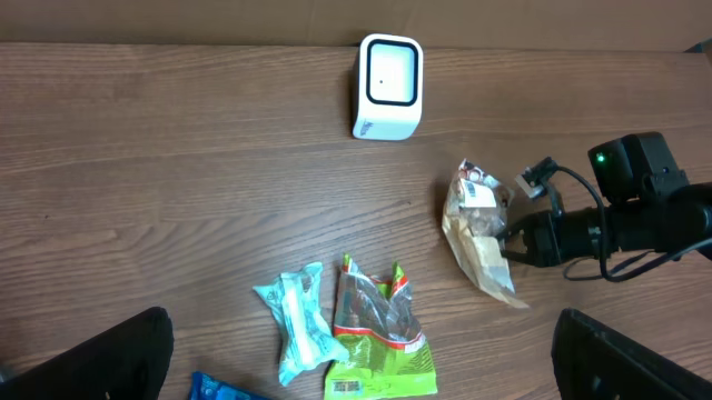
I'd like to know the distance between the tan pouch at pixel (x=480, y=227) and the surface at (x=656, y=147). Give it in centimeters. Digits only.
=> 21.0
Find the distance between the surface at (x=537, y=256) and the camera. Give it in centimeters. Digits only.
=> 45.0
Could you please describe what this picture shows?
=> A brown wood-grain table holds several crumpled wrappers or packets and a white box-like object with a dark-rimmed square face, while a black robotic arm reaches in from the right and two dark gripper fingers show at the bottom corners.
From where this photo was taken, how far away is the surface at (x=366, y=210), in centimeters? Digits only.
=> 50.6
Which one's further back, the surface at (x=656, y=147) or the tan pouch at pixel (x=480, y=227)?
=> tan pouch at pixel (x=480, y=227)
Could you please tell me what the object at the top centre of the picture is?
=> It is a small white box-like object with a dark-rimmed, rounded square face.
